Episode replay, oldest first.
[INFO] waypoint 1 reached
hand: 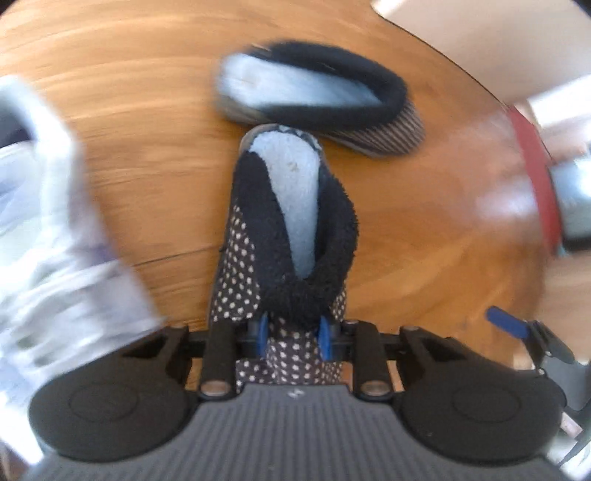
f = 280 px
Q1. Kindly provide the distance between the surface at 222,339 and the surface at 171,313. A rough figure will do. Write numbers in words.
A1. Twelve centimetres

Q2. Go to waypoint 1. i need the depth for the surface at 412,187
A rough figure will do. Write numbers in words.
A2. Thirty-one centimetres

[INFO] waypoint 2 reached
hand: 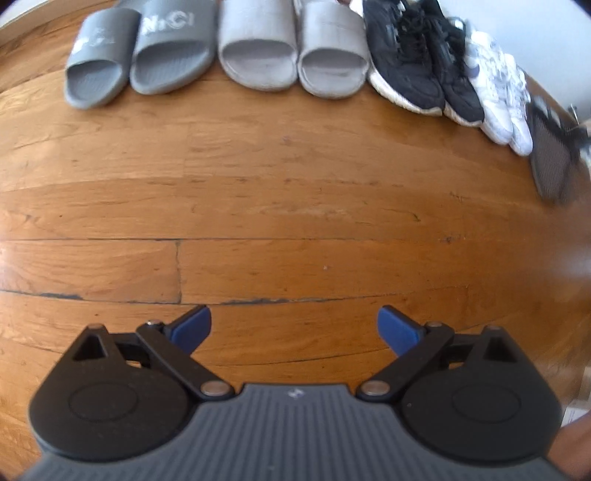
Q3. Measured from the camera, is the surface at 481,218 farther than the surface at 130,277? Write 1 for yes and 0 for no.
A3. 1

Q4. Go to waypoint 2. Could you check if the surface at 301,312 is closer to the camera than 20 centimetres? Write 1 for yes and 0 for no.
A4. 0

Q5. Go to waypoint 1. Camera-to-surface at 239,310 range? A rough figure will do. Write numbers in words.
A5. Fifteen centimetres

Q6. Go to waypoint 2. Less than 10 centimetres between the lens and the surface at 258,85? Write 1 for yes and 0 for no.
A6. 0

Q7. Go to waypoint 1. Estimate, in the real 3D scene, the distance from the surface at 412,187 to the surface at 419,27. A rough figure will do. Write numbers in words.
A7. Forty-four centimetres

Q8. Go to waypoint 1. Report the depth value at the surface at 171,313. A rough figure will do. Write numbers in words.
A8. Eighteen centimetres

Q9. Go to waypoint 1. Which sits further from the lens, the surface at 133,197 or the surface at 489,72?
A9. The surface at 489,72

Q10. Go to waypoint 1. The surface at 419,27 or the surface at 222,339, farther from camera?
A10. The surface at 419,27

